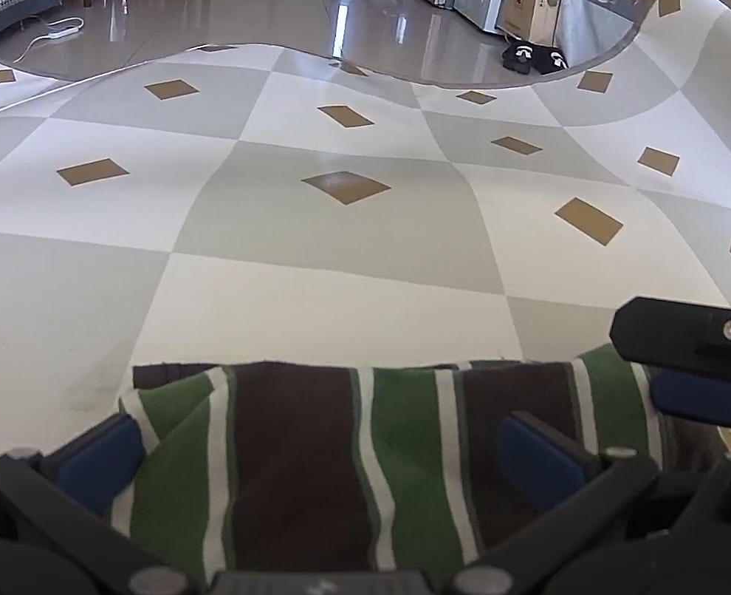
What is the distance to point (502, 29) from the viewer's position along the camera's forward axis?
208.0 centimetres

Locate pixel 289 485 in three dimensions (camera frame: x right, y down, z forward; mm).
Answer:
(-21, 53, 149)

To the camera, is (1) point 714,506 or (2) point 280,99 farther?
(2) point 280,99

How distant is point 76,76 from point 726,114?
1.429 metres

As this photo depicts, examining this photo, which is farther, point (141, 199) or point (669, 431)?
point (141, 199)

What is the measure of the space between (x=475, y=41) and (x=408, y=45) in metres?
0.329

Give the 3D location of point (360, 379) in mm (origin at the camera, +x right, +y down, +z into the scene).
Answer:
(-1, 26, 176)

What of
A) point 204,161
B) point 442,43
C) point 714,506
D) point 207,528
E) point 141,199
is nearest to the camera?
point 714,506

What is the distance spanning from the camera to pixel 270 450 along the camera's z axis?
152 mm

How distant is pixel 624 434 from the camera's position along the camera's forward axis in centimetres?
18.3

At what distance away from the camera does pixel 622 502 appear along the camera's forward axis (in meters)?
0.076

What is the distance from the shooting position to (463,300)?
276 mm

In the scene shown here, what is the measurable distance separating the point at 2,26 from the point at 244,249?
169.6 cm

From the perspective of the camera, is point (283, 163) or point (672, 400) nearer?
point (672, 400)

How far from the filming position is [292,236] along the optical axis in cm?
29.2

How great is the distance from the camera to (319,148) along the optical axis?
438mm

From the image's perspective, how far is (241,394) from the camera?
0.511ft

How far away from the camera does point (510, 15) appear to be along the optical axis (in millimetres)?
1998

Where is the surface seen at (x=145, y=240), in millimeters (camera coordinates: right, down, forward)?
(-114, -30, 270)

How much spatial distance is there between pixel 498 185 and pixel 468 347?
17.8 cm

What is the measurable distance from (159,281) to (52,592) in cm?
21.2

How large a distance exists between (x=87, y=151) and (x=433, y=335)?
0.293 m

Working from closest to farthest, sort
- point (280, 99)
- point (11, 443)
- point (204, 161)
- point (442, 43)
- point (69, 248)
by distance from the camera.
1. point (11, 443)
2. point (69, 248)
3. point (204, 161)
4. point (280, 99)
5. point (442, 43)
